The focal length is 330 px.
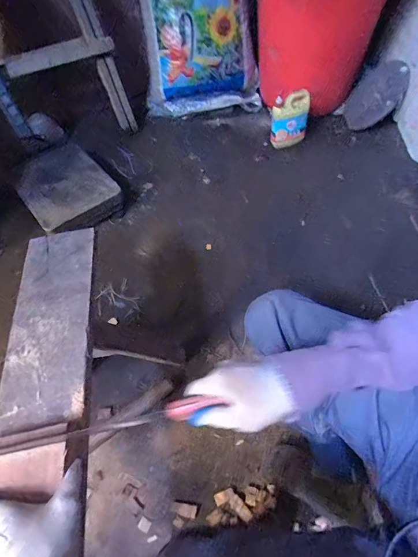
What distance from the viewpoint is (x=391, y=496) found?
1.434ft

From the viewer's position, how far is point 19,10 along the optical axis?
4.308ft

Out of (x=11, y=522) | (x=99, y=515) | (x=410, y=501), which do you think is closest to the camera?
(x=11, y=522)

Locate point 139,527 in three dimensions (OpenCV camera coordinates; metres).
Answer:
(-0.161, 0.579, 0.762)

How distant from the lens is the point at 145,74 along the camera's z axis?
1549 millimetres

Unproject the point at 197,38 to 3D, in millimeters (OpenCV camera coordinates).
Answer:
(-49, -1052, 1441)

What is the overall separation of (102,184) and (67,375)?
0.92 meters

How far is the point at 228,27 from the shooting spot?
1.43 meters

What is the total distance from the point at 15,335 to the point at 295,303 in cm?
47.2

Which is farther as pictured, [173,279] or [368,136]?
[368,136]

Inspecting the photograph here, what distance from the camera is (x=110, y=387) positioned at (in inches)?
36.89

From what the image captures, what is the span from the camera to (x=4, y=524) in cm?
34.5

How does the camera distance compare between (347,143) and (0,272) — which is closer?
(0,272)

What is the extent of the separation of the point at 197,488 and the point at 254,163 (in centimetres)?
129.7

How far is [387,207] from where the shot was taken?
1.24 m

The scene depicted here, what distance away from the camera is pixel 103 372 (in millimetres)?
951

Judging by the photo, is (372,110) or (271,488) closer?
(271,488)

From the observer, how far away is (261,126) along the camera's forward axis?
4.929 ft

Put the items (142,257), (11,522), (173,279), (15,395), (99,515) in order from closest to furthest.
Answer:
(11,522)
(15,395)
(99,515)
(173,279)
(142,257)

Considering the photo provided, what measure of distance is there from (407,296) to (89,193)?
3.806 ft

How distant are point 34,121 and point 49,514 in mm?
1449

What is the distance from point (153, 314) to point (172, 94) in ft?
3.70

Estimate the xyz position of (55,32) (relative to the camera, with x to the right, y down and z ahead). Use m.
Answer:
(-0.633, -1.020, 1.358)
